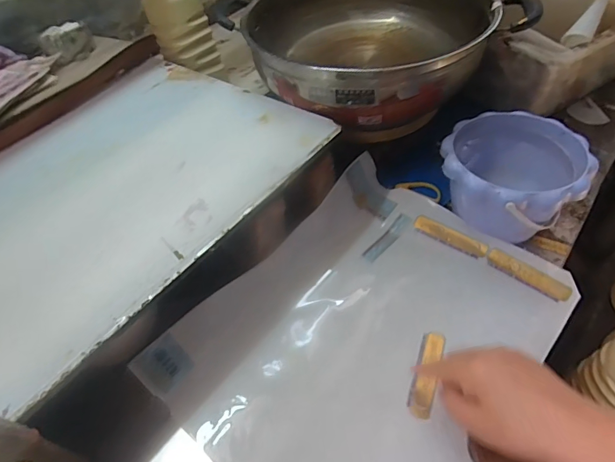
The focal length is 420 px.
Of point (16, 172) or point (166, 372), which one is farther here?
point (16, 172)

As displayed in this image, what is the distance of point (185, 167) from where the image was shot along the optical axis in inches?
19.42

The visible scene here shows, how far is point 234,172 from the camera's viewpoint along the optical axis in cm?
47.4

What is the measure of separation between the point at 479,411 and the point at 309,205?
0.924 feet

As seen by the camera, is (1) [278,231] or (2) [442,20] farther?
(2) [442,20]

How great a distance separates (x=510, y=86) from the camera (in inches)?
24.91

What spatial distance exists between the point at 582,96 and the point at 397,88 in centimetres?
41.8

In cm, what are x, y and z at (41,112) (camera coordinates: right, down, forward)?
(-38.3, -17.1, 60.5)

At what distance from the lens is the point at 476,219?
515 mm

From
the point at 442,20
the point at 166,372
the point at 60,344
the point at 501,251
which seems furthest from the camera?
the point at 442,20

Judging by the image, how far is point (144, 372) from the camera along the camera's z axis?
17.26 inches

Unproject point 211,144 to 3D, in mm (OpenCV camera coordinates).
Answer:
(-119, -107, 520)

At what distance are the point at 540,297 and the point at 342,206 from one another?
0.26m

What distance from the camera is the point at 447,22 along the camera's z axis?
1.958ft

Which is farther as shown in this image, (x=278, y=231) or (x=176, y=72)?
(x=176, y=72)

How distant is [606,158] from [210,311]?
587mm

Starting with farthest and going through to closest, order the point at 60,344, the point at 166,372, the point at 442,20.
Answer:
the point at 442,20, the point at 166,372, the point at 60,344

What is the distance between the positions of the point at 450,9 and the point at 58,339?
2.017 ft

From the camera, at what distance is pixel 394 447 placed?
1.284 feet

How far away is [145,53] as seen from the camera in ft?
2.29

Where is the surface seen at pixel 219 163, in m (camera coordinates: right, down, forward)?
(-0.104, -0.078, 0.492)

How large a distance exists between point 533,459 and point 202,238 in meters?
0.33

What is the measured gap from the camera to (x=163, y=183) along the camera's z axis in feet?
1.57
